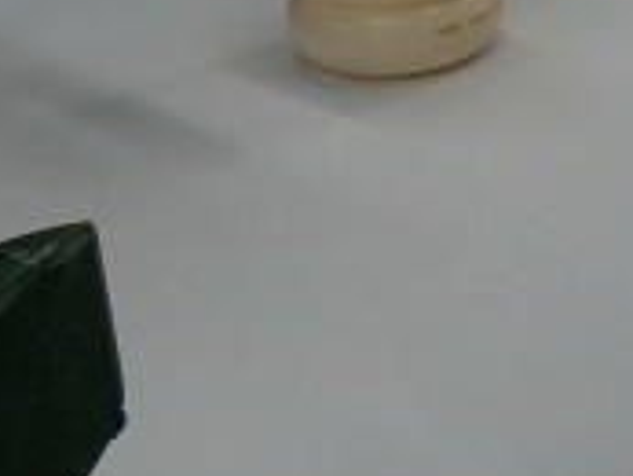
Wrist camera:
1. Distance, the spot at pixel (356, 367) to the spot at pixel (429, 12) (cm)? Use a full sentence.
The estimated distance from the spot at pixel (429, 12) to the spot at pixel (356, 367) is 19.5 centimeters.
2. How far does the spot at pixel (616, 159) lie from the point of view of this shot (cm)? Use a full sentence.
The z-distance from the camera to the spot at pixel (616, 159) is 27.6 centimeters.
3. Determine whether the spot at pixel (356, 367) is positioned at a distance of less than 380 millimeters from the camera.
Yes.
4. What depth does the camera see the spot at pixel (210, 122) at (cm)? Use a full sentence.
Looking through the camera, the spot at pixel (210, 122) is about 35.4 centimeters away.
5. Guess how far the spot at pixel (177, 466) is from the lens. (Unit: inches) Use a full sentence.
Along the camera's viewing axis, the spot at pixel (177, 466) is 7.5 inches out.
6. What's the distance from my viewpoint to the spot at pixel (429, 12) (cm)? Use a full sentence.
Looking through the camera, the spot at pixel (429, 12) is about 34.6 centimeters away.
